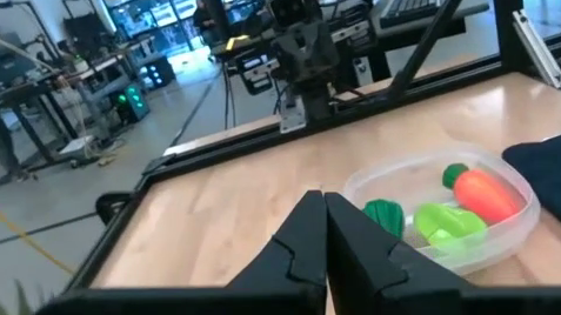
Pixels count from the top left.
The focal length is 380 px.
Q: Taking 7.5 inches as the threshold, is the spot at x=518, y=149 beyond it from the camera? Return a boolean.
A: True
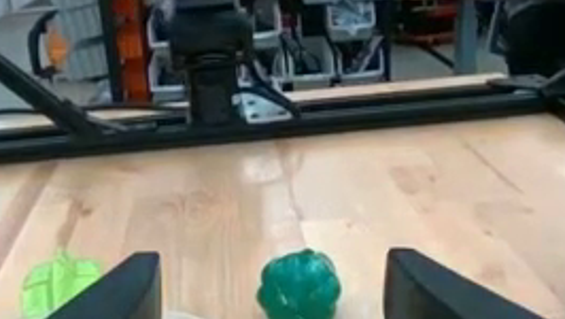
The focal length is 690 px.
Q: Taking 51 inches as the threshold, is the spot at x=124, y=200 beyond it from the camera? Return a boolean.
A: False
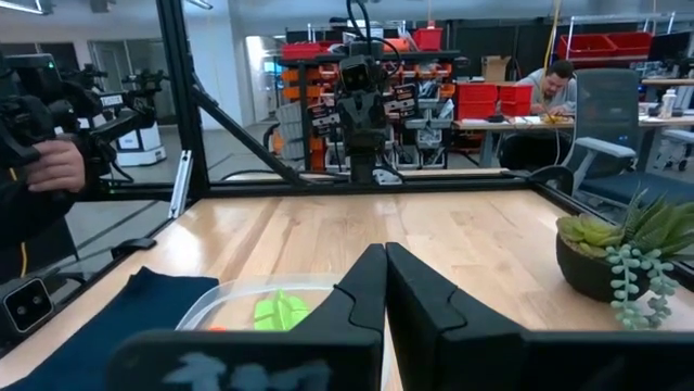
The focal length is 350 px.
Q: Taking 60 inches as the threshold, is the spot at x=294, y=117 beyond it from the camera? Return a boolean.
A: True
